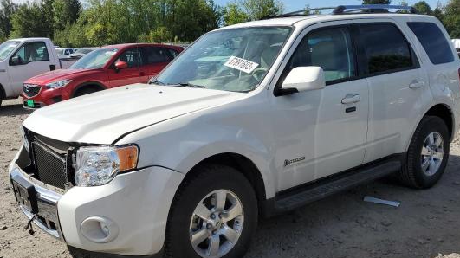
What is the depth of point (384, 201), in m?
4.797
